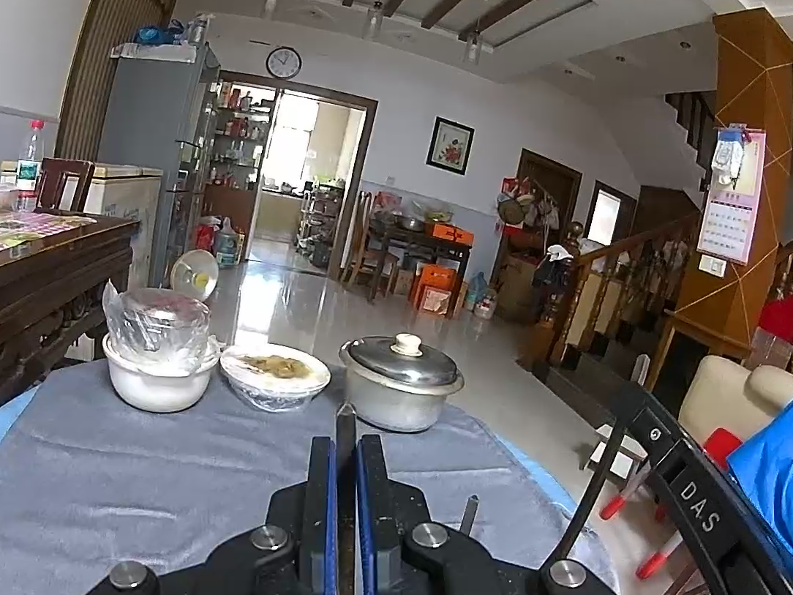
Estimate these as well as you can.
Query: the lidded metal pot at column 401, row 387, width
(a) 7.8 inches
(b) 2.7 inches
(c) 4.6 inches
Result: a
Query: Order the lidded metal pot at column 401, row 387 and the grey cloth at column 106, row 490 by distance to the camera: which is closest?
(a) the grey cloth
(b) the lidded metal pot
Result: a
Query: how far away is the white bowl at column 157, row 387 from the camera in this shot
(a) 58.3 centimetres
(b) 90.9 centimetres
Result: a
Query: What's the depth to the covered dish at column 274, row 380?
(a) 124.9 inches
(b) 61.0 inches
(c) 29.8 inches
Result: c
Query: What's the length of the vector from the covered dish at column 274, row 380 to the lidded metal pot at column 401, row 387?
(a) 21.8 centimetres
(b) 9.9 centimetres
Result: a
